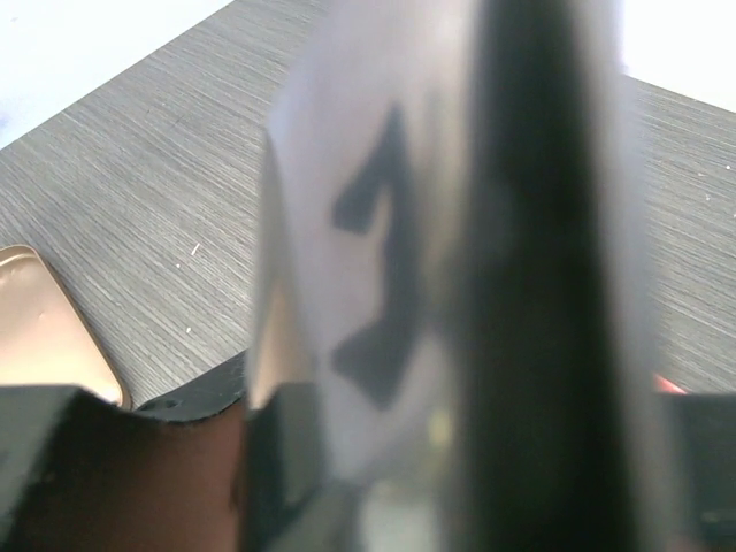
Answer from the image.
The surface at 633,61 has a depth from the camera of 16.5 inches.
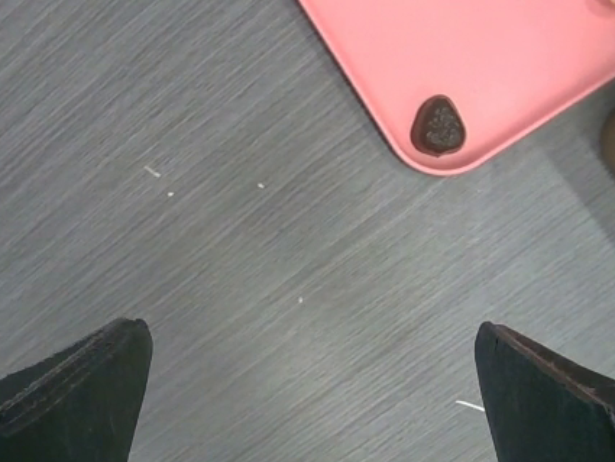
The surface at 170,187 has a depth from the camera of 13.7 inches.
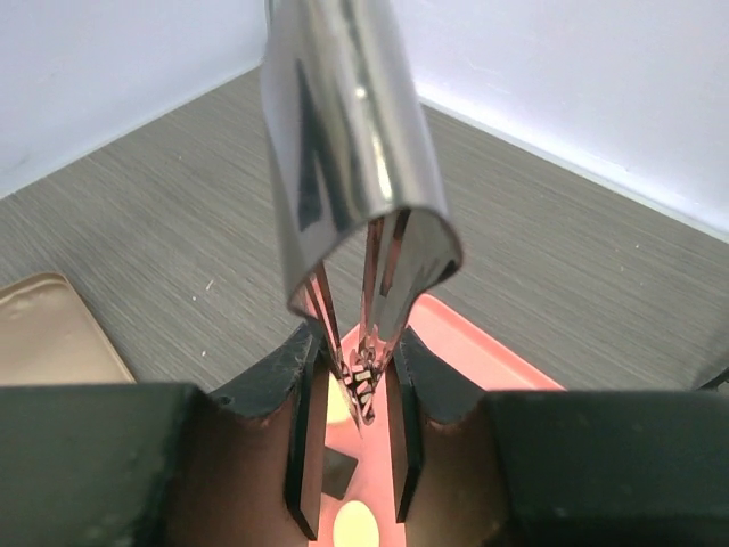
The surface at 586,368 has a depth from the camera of 14.1 inches.
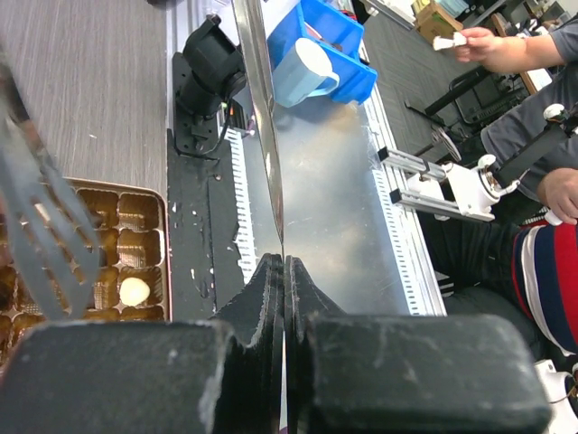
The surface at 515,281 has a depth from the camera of 39.0 inches.
